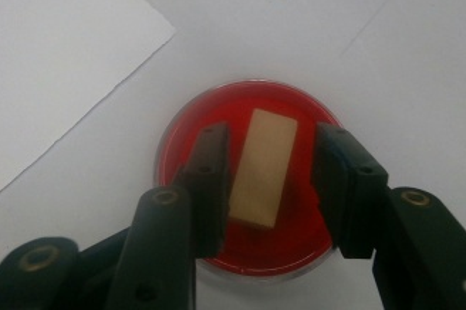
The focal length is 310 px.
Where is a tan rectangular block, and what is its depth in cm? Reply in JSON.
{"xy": [263, 167], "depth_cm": 9.6}
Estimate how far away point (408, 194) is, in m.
0.070
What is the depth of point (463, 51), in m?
0.160
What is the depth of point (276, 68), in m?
0.149
